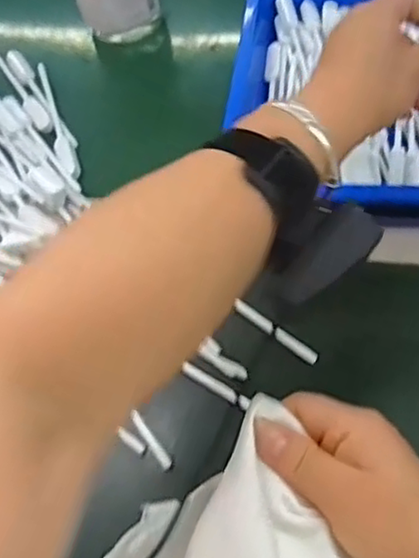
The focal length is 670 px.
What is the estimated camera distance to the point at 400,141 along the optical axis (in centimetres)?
50.2

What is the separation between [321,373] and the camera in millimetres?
433

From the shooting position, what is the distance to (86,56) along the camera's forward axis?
657 millimetres

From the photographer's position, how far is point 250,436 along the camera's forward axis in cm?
33.0

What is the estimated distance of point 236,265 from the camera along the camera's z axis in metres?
0.33

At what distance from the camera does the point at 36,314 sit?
0.26 metres

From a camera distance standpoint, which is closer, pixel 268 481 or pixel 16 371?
pixel 16 371

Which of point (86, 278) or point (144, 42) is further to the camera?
point (144, 42)

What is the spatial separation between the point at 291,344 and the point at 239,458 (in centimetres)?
12.6

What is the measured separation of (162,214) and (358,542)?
17.6 cm

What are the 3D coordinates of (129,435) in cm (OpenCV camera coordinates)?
(-4.6, 9.2, 42.0)

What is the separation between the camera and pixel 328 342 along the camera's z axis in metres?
0.43

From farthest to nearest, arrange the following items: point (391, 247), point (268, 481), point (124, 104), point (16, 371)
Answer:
point (124, 104) > point (391, 247) > point (268, 481) > point (16, 371)

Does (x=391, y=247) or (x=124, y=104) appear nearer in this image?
(x=391, y=247)

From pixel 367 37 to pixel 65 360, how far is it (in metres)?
0.23

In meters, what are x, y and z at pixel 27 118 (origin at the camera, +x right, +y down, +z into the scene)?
(-0.155, -0.140, 0.592)

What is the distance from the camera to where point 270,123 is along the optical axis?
0.34 meters

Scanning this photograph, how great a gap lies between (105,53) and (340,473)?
0.50m

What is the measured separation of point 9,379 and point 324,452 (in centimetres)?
15.2

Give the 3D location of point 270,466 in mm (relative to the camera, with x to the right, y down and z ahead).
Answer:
(30, 88, 326)

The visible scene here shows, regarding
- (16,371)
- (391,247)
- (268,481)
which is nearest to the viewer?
(16,371)

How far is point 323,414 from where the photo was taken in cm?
34.1
